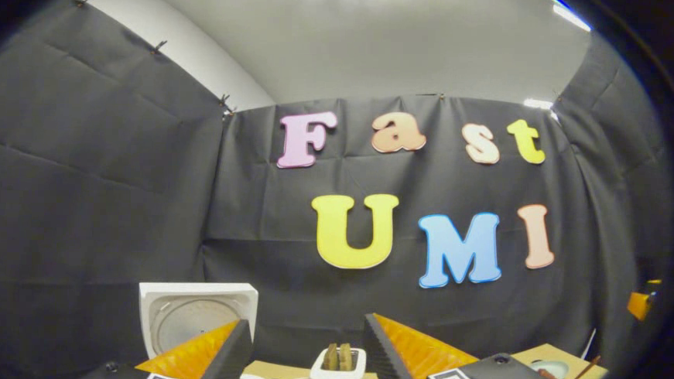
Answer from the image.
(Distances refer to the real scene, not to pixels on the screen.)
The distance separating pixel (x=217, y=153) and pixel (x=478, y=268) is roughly 1.4 m.
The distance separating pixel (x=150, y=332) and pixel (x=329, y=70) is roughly 3.0 m.
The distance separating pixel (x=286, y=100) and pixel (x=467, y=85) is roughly 2.4 m.
